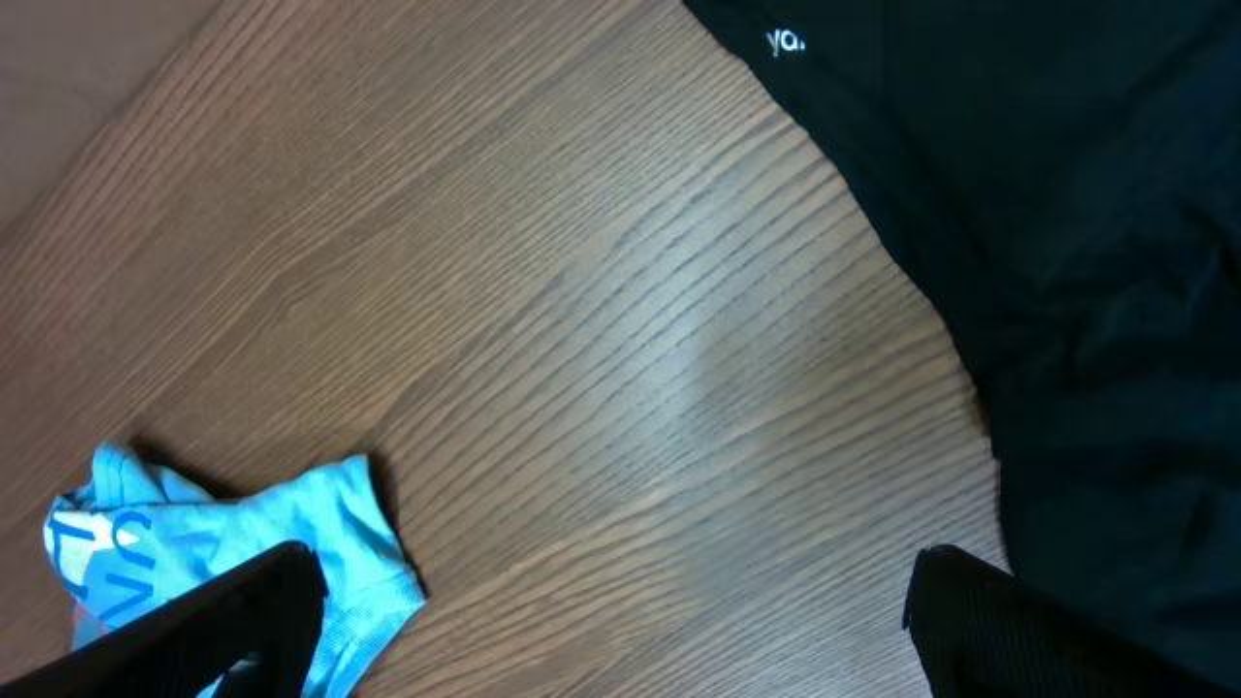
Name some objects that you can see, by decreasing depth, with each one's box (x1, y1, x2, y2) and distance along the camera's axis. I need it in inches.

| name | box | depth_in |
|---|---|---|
| blue cloth | [45, 444, 425, 698] | 15.3 |
| black cloth | [684, 0, 1241, 690] | 10.2 |

